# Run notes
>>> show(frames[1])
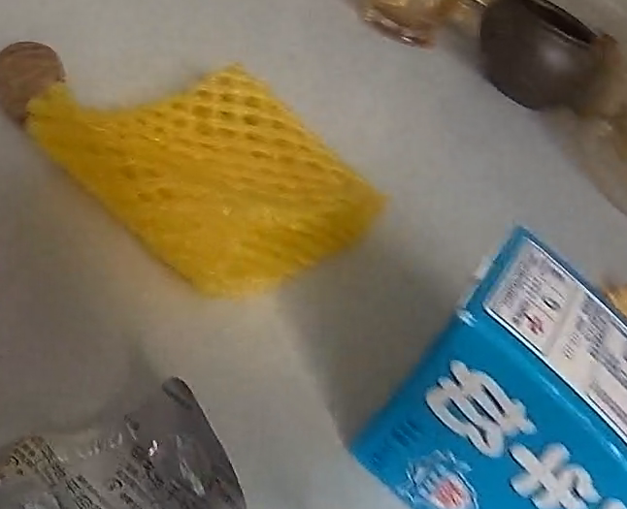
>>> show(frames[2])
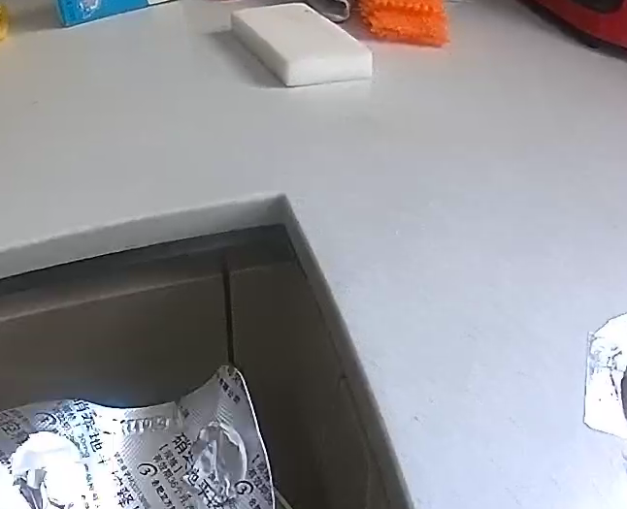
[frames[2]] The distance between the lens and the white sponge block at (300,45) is 38.1 centimeters.
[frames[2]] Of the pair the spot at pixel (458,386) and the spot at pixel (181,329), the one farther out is the spot at pixel (181,329).
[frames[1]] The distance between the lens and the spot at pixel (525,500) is 12.1 centimeters.
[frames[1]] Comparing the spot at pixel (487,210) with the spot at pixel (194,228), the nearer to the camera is the spot at pixel (194,228).
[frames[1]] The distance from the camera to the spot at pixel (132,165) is 15.9 centimeters.
